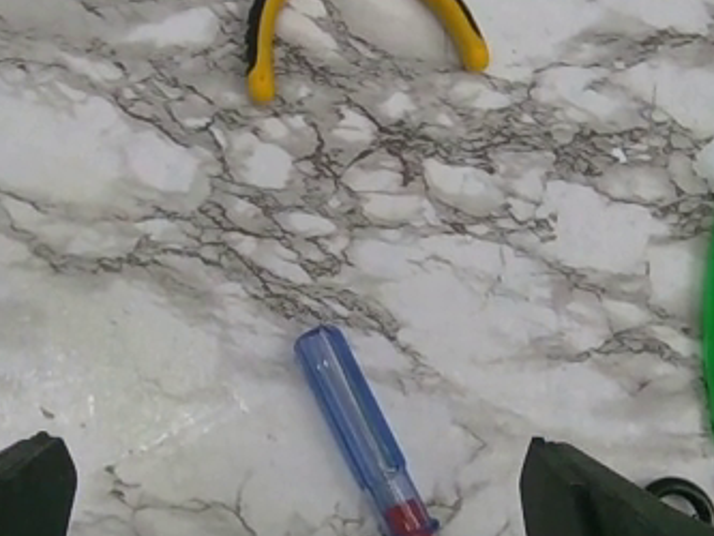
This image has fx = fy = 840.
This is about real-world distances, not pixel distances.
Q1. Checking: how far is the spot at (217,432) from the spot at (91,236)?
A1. approx. 3.8 in

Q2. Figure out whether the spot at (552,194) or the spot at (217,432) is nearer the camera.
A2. the spot at (217,432)

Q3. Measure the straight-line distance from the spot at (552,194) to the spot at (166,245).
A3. approx. 7.1 in

